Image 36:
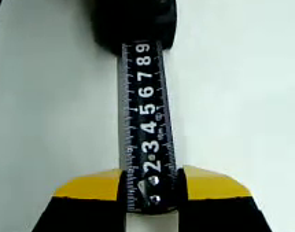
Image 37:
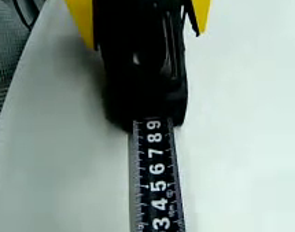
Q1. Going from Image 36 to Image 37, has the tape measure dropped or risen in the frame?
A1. dropped

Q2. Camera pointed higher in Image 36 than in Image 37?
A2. no

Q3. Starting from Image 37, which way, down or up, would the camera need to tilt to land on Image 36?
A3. down

